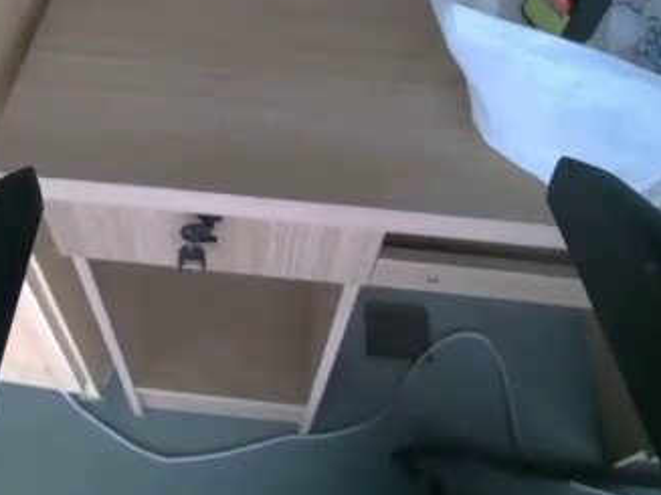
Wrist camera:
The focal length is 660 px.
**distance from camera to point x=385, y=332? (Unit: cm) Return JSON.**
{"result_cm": 124.7}

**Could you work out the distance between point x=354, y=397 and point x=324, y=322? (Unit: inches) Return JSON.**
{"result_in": 14.0}

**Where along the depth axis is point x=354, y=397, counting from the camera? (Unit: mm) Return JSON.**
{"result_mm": 1174}

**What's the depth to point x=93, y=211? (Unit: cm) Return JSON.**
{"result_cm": 54.1}

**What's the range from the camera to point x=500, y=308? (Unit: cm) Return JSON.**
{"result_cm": 131.1}

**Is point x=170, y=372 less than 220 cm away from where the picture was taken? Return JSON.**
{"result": true}

